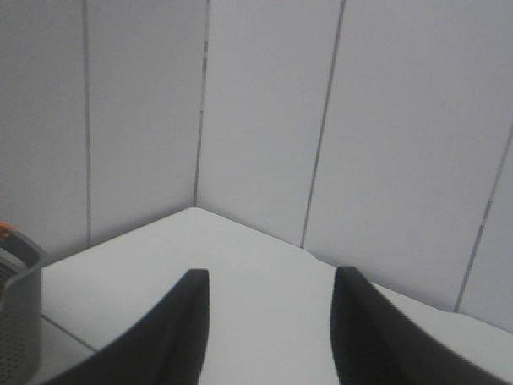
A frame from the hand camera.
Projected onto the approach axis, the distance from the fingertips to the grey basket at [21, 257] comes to 31 cm.
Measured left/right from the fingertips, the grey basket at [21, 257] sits 26 cm to the left.
